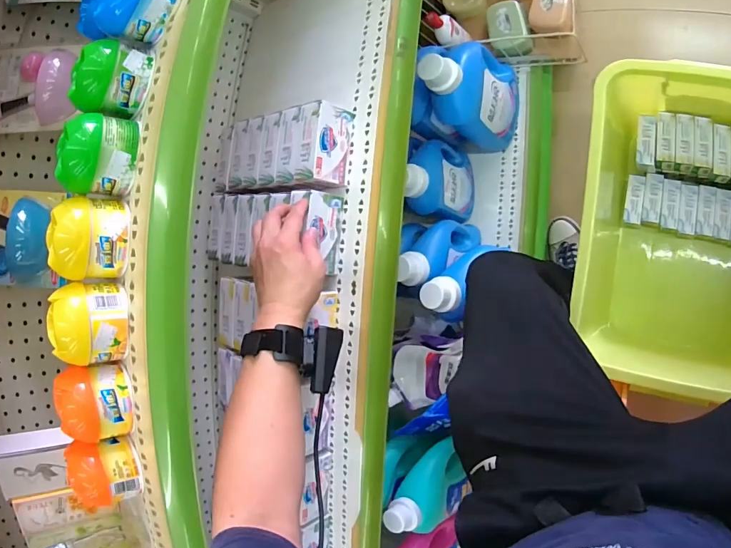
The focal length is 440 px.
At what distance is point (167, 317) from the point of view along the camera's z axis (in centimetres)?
30.3

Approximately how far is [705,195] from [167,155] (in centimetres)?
85.1

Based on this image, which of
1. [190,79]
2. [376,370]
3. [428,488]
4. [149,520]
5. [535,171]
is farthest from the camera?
[535,171]

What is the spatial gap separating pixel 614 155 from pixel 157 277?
2.591ft

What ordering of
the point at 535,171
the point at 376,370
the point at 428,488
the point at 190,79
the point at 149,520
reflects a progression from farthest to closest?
1. the point at 535,171
2. the point at 428,488
3. the point at 376,370
4. the point at 149,520
5. the point at 190,79

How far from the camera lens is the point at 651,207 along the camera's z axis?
69.8cm

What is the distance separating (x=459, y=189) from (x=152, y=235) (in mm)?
609

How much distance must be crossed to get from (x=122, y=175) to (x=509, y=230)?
26.97 inches

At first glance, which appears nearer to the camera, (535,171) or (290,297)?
(290,297)

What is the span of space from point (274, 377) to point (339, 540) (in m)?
0.34

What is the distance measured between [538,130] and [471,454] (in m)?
0.65

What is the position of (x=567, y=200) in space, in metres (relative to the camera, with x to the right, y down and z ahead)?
(0.439, -0.166, 0.881)

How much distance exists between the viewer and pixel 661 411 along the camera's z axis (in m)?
0.51

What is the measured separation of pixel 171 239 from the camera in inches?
11.97

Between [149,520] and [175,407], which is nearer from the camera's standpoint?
[175,407]

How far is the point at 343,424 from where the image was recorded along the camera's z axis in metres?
0.55

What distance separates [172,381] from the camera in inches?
12.03

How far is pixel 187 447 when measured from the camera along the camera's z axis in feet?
1.02

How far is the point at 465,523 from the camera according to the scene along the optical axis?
38.4 cm

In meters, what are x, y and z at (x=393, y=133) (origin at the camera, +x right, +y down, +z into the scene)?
(0.032, -0.173, 0.522)

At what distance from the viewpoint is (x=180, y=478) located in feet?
1.05

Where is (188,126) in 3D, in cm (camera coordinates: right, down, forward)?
(-13.7, -11.2, 30.2)

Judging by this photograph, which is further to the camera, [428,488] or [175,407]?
[428,488]
